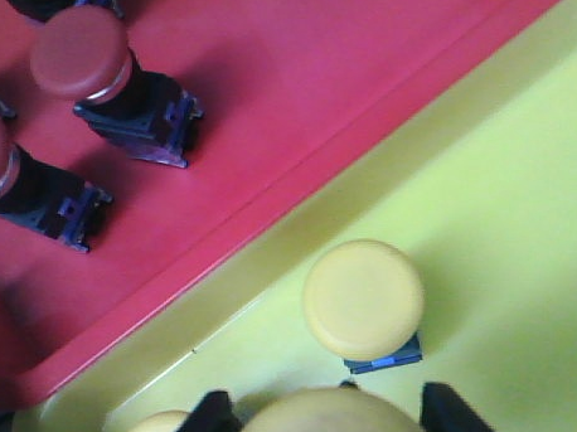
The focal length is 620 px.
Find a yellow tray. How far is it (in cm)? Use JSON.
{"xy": [556, 193], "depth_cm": 26.1}
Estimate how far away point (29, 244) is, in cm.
30.2
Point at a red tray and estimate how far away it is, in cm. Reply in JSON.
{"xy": [304, 69], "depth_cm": 29.8}
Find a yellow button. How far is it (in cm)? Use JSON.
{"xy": [362, 296], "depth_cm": 19.1}
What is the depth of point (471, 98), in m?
0.264
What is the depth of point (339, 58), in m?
0.296
